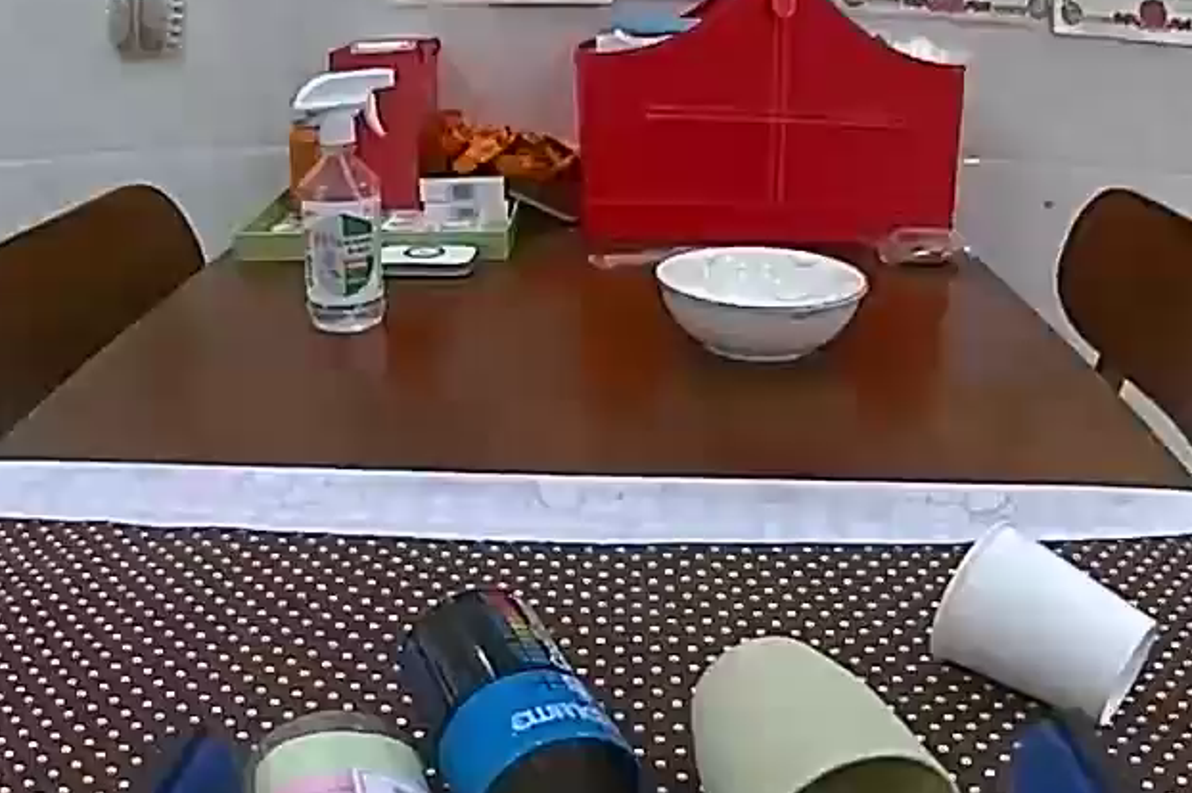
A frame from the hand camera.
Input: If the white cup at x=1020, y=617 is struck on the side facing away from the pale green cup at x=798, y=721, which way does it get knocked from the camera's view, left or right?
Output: left
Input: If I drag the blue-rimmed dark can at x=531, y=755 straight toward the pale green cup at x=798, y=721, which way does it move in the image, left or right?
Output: right
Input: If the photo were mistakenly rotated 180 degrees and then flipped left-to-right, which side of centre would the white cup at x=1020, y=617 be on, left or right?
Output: right
